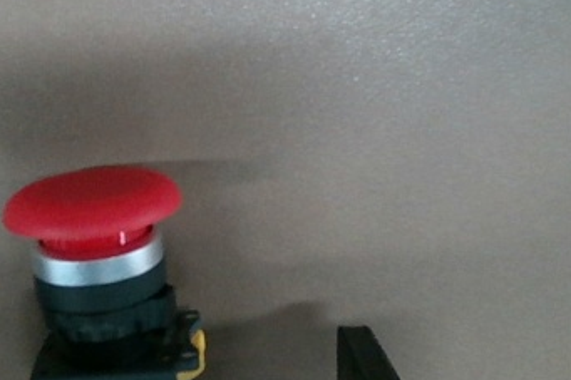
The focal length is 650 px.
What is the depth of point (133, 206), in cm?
14.4
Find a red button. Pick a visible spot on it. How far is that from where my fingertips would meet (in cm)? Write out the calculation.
Where the fingertips would meet: pixel (147, 340), depth ~ 16.4 cm
Red button: pixel (94, 211), depth ~ 14.2 cm
Ahead = object depth - fingertip depth = 14.2 - 16.4 = -2.2 cm
Right of the fingertips ~ -1.0 cm
Down from the fingertips ~ -3.6 cm
Straight-line distance = sqrt(ahead**2 + right**2 + down**2) = sqrt((-2.2)**2 + (-1.0)**2 + (-3.6)**2) = 4.3 cm
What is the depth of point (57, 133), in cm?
16.4
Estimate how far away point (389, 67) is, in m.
0.16
